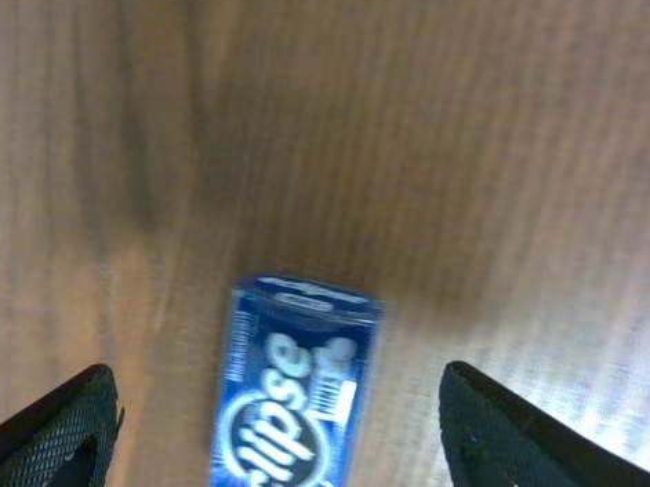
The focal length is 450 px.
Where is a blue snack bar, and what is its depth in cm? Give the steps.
Location: (298, 346)
Endpoints: (221, 376), (362, 397)
Span in the image = sqrt((362 - 221)^2 + (397 - 376)^2) = 143 px
Real span: about 3.7 cm
Distance from the camera = focal length * real span / span in the image = 450 * 3.7 / 143 = 11.6 cm
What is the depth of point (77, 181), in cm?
15.4
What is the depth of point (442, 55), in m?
0.114
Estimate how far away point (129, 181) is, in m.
0.148
